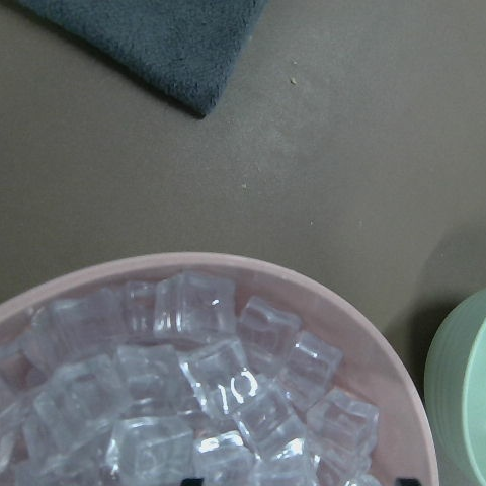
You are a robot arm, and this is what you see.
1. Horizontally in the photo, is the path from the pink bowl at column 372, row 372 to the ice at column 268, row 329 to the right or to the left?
Left
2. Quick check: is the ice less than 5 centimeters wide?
Yes
